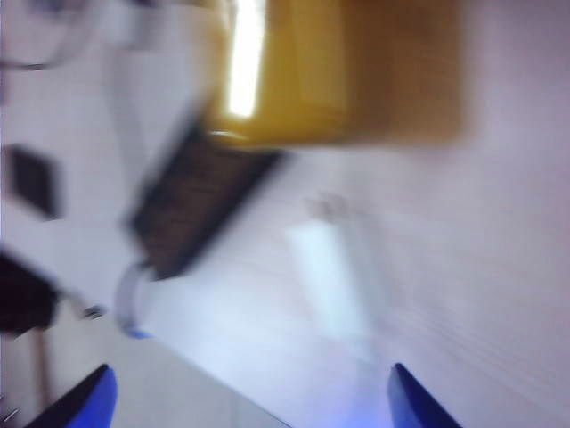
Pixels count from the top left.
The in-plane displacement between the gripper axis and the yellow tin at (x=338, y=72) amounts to 2.2 centimeters to the right and 5.4 centimeters up.
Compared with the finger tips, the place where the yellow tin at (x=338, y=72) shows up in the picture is higher.
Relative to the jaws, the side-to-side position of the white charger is 3.1 centimeters to the right.
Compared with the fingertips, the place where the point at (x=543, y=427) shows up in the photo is lower.
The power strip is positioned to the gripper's left.
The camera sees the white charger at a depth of 28.8 centimeters.
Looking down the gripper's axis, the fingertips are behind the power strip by 21.1 centimeters.
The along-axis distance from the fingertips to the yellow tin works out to 6.5 centimeters.
